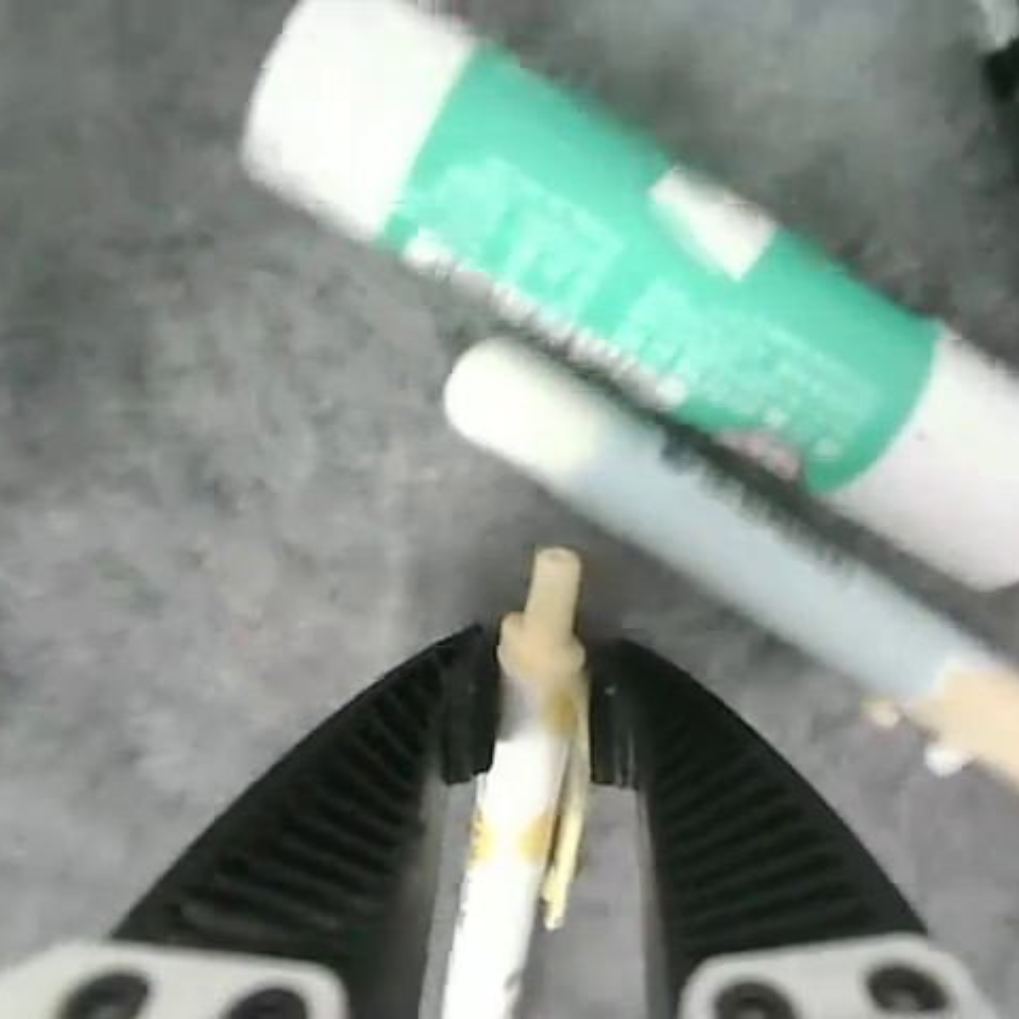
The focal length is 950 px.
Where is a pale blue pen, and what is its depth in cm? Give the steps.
Location: (758, 557)
Opposite edges: (844, 674), (901, 590)
Size in pixels = sqrt((901 - 844)^2 + (674 - 590)^2) = 102 px
Physical size: about 1.2 cm
Depth = focal length * physical size / size in pixels = 950 * 1.2 / 102 = 11.2 cm
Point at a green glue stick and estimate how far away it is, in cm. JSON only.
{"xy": [652, 277], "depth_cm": 8.5}
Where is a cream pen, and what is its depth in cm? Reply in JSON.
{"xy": [514, 850], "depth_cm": 11.8}
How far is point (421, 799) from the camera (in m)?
0.10
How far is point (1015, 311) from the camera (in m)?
0.10
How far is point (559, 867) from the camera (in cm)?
12.8
